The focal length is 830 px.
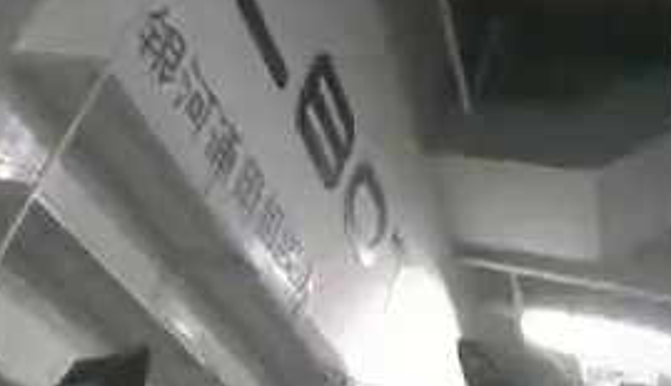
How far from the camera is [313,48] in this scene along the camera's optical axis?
3.504m

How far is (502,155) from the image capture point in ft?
16.303

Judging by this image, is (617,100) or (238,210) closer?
(238,210)

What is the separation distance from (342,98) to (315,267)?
808mm

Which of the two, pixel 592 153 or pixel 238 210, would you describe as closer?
pixel 238 210

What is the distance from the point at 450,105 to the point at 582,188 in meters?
0.972

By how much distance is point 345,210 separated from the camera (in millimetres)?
4132

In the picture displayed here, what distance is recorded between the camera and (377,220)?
455.8cm

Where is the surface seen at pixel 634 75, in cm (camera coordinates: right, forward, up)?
(179.6, 511.4, 71.1)

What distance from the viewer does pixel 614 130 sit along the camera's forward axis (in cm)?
490.6

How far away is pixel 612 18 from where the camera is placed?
497.2 cm

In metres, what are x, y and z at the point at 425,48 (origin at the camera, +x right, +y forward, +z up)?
(0.503, 4.769, 0.829)

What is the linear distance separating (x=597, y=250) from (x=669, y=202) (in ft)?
2.009

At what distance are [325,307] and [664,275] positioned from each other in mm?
3049

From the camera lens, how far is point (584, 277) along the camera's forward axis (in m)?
6.182

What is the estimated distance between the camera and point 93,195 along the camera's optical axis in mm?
2442

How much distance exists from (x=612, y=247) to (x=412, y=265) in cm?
128.4

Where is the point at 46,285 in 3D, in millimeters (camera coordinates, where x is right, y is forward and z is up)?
(-822, 2292, -261)

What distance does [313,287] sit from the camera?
394.5 cm

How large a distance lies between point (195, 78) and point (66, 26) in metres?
0.843
